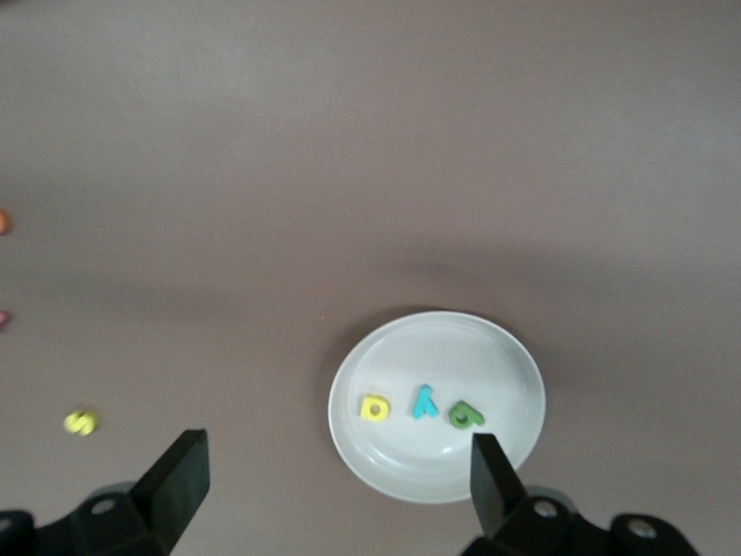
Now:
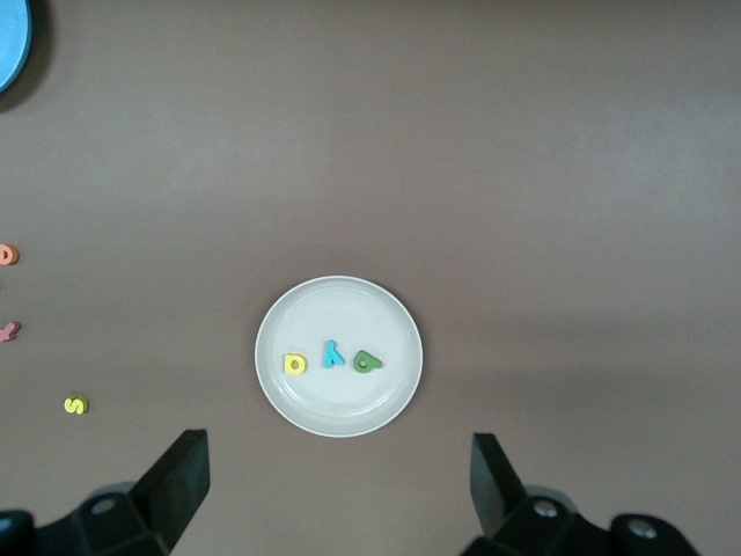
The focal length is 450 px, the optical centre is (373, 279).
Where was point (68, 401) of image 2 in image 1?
[72, 417]
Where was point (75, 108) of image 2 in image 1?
[104, 20]
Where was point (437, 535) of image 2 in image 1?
out of view
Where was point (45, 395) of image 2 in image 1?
[41, 406]
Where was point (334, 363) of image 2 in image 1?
[425, 412]
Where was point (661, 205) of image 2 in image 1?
out of view
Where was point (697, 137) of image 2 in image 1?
out of view
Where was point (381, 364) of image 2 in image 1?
[484, 419]
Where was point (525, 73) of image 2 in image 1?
out of view
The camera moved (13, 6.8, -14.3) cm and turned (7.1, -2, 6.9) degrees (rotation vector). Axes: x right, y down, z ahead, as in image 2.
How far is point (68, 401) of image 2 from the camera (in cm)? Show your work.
In image 1: (72, 417)
Lens distortion: small
Without the rotation = (72, 417) rotated by (-7.1, 2, -6.9) degrees = (102, 513)
Disparity in y = 513 - 401 = 112 px
Pixels from centre = 513 - 279 = 234 px
Depth = (focal length * move down - pixels from centre * move ahead) / disparity = (450 * 6.8 - 234 * (-14.3)) / 112 = (3060 - (-3346.2)) / 112 = 6406.2 / 112 = 57.2 cm
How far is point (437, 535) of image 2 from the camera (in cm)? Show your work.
In image 1: out of view, so can't triangulate
Estimated depth: about 58.5 cm
